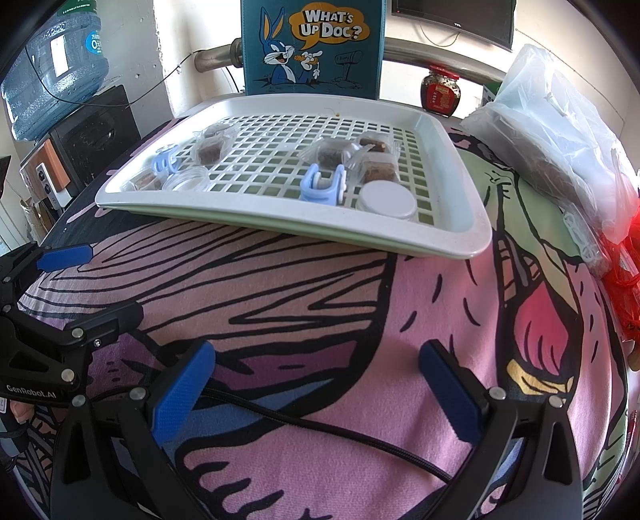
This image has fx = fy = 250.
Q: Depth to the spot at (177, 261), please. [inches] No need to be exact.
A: 6in
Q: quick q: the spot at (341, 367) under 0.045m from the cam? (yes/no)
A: no
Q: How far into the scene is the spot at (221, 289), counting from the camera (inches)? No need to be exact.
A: 5in
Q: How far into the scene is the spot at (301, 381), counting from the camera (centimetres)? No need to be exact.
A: 10cm
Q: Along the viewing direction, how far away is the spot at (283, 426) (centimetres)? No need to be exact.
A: 9cm
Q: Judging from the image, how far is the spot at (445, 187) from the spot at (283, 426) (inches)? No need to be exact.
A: 7in
